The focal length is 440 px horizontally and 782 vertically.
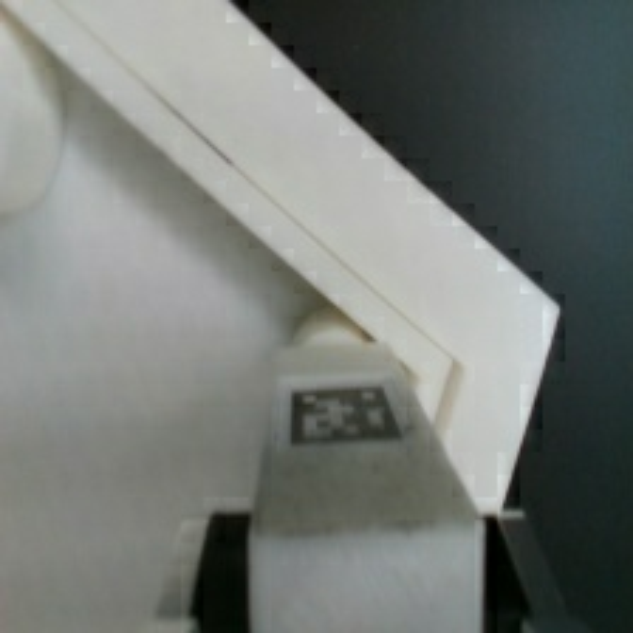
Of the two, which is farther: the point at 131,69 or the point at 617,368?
the point at 617,368

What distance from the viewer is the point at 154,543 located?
154mm

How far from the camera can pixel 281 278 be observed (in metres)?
0.147

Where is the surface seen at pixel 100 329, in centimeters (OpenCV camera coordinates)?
(-7.3, 0.3, 14.8)

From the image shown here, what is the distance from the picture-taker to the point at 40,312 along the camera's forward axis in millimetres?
147

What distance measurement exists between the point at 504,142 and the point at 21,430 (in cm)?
17.0

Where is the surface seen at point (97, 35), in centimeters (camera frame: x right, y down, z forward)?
(-5.7, -4.0, 11.4)

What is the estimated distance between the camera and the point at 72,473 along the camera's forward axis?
0.152 metres

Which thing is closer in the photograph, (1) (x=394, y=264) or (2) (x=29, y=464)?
(1) (x=394, y=264)

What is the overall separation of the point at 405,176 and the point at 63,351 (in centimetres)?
11.5

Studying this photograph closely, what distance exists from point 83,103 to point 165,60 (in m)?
0.044

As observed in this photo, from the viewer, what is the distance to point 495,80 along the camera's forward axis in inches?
5.73

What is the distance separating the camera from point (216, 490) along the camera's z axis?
15.3 centimetres

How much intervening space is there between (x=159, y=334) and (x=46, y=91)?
0.170ft

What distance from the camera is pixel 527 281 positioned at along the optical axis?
0.122m

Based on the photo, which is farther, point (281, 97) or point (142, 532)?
point (142, 532)

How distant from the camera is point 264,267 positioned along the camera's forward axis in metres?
0.147

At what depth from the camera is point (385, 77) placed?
0.474ft

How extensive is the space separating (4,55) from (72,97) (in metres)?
0.024

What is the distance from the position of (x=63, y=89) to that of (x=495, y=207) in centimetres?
14.0

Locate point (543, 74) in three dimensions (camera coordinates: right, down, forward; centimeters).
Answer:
(7.2, -4.3, 14.6)
